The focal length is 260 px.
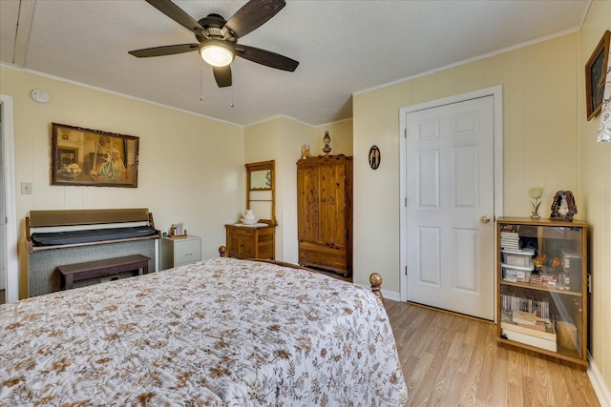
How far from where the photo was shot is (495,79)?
237 cm

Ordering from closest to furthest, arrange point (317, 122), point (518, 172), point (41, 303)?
point (41, 303) → point (518, 172) → point (317, 122)

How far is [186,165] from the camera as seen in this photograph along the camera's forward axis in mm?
3896

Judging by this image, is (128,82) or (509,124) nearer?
(509,124)

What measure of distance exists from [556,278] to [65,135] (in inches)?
184

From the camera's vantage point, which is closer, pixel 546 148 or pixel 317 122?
pixel 546 148

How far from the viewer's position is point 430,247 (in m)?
2.72

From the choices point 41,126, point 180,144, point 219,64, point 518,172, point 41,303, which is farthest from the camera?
point 180,144

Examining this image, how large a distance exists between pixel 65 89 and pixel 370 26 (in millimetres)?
3214

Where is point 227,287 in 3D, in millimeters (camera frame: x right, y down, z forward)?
(-442, 477, 1504)

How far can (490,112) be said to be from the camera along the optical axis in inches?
94.0

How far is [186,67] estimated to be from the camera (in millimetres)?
2615

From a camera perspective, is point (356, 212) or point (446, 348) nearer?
point (446, 348)

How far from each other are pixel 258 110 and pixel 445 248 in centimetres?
301

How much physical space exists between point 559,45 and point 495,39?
0.49 meters

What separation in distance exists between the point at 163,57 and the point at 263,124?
202 centimetres

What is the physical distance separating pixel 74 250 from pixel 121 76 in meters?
1.91

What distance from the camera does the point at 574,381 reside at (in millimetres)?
1647

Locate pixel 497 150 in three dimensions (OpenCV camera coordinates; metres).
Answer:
(1.70, -0.47, 2.34)

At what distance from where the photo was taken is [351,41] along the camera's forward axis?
2.20m

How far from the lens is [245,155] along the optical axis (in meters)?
4.65

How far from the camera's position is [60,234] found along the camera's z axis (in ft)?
8.95

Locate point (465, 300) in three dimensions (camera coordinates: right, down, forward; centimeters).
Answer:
(153, 93, 253)
